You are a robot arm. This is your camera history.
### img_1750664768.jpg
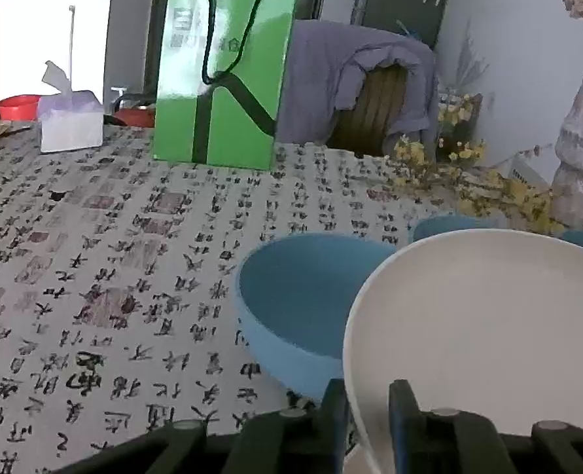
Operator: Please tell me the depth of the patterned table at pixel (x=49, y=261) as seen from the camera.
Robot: 0.443 m
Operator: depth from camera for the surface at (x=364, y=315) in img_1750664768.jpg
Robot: 0.178 m
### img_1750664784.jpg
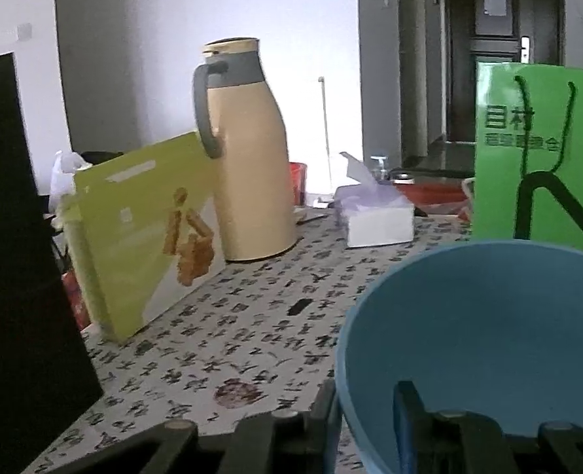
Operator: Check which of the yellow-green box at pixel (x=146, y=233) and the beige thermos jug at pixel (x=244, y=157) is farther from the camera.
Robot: the beige thermos jug
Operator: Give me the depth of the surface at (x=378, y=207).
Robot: 0.717 m
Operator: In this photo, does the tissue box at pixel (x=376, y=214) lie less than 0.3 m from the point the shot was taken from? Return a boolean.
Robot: false
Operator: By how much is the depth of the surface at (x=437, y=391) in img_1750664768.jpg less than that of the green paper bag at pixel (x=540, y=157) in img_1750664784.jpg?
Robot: 0.390 m
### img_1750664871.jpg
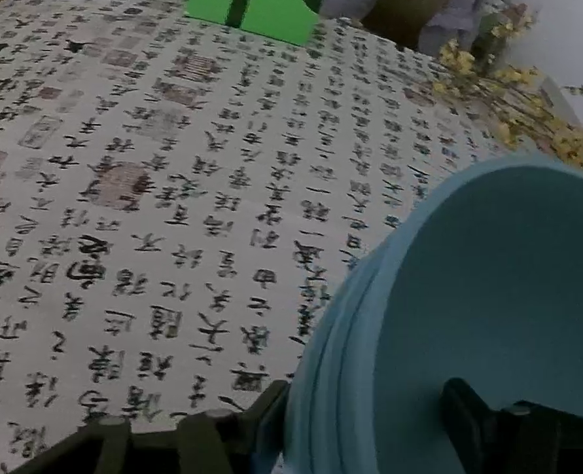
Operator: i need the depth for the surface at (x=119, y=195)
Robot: 0.357 m
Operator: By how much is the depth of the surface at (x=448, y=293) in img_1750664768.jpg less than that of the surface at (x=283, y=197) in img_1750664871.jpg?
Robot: 0.187 m
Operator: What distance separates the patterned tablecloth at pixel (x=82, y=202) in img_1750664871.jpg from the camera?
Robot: 0.341 m
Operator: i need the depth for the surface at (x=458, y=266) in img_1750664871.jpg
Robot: 0.158 m
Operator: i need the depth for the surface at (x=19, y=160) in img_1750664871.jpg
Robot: 0.351 m
